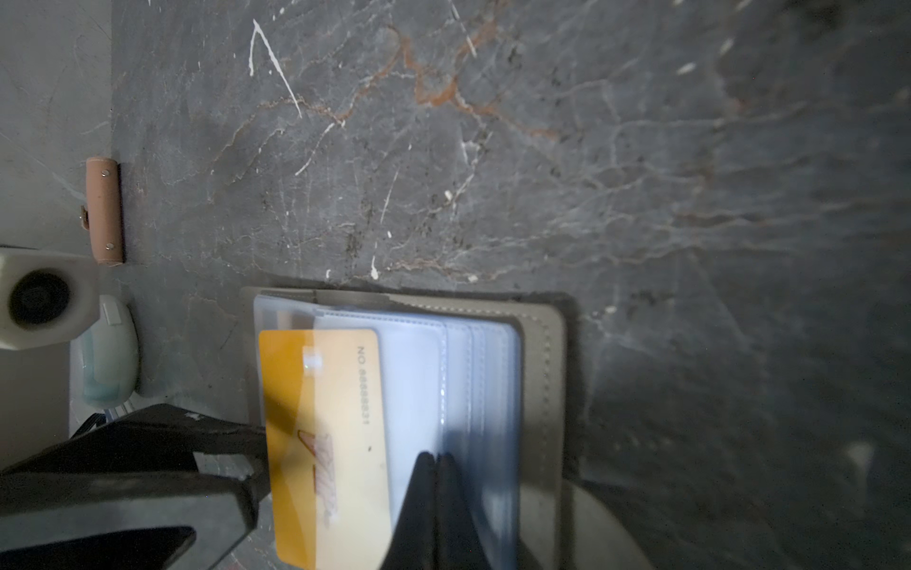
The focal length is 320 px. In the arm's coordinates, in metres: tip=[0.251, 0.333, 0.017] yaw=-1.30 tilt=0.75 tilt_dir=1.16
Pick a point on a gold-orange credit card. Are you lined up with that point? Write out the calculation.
Gold-orange credit card: pixel (325, 444)
Spot straight below the gripper: (455, 456)
Offset right in the image ~ -0.044 m
Offset up in the image ~ -0.003 m
Image right, in the arm's axes = (cos(yaw), sin(yaw)) = (cos(-1.30), sin(-1.30)) = (0.267, -0.964)
Image up, in the arm's axes = (-sin(yaw), cos(yaw)) = (0.964, 0.267)
Move = offset right * image right + offset up * image up = -0.044 * (0.267, -0.964) + (-0.003) * (0.964, 0.267) = (-0.015, 0.042) m
Goal = tip + move = (0.251, 0.333) + (-0.015, 0.042) = (0.236, 0.375) m
Distance to move = sqrt((-0.015)**2 + 0.042**2) = 0.045 m
Lined up (within 0.02 m)? 0.045 >= 0.02, so no
